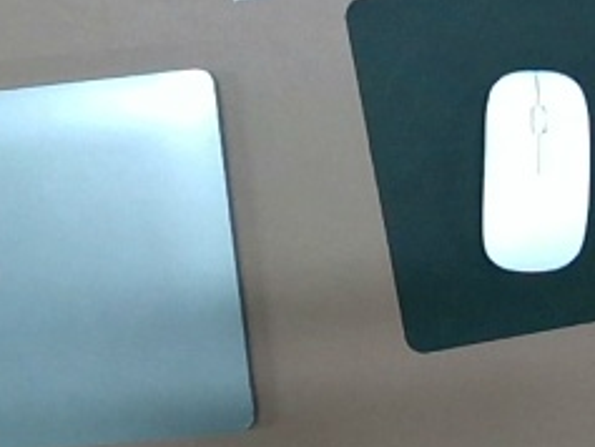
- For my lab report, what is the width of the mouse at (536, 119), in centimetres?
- Close to 5.8 cm.
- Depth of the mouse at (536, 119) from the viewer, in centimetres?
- The mouse at (536, 119) sits about 54.9 cm away.
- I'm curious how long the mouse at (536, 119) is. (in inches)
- around 4.5 in
